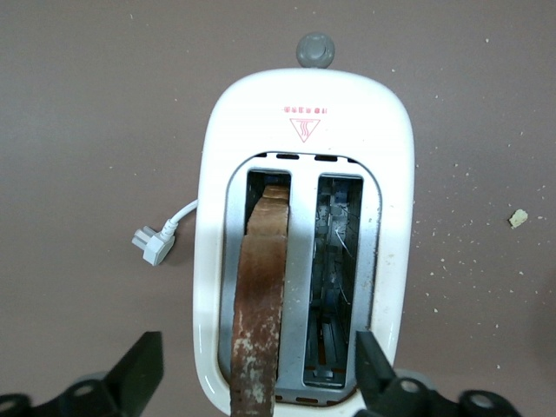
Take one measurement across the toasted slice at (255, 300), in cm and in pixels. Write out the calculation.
Real span ~ 1.7 cm
Edges: (235, 299), (281, 303)
Span in pixels = sqrt((281 - 235)**2 + (303 - 299)**2) = 46 px
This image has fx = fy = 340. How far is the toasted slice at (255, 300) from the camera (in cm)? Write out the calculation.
Depth = focal length * real span / span in pixels = 340 * 1.7 / 46 = 12.6 cm
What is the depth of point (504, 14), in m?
0.325
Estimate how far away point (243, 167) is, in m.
0.197
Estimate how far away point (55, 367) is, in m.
0.392
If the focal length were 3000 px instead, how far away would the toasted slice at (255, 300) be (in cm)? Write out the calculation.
Depth = focal length * real span / span in pixels = 3000 * 1.7 / 46 = 110.9 cm
